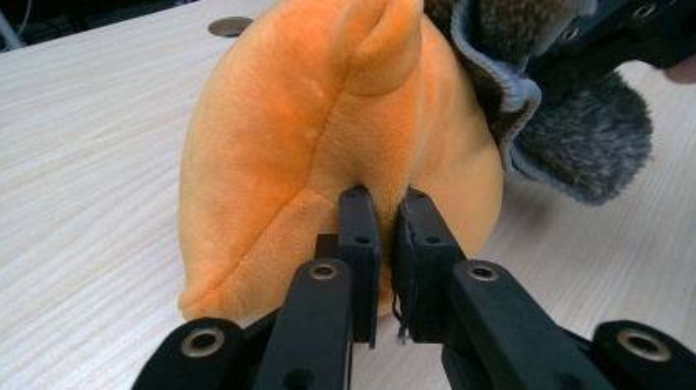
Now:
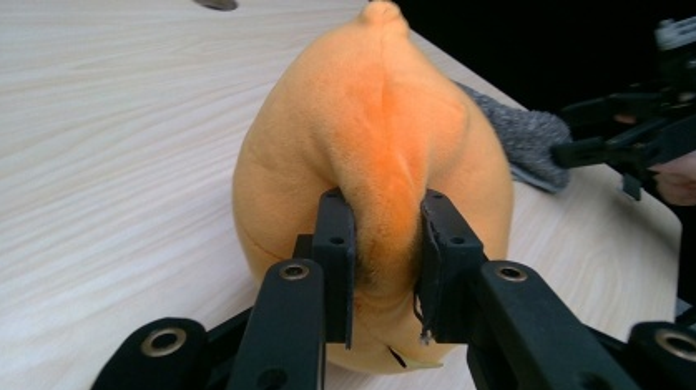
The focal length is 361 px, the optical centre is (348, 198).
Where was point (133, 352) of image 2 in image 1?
on the gripper
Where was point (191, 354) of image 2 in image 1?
on the gripper
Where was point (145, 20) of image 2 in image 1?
[163, 68]
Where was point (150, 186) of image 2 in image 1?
[168, 261]
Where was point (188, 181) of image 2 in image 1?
hidden
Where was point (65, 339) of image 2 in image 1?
out of view
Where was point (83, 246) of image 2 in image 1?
[94, 354]
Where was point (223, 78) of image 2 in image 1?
hidden
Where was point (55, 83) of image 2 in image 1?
[75, 160]
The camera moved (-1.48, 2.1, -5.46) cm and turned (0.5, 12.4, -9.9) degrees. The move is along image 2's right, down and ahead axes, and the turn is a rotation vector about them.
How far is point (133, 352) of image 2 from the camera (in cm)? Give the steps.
Same point in image 1: it moves with the camera, so can't triangulate
Estimated depth ≈ 5.7 cm
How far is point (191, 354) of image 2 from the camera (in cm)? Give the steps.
Same point in image 1: it moves with the camera, so can't triangulate
Estimated depth ≈ 5.7 cm
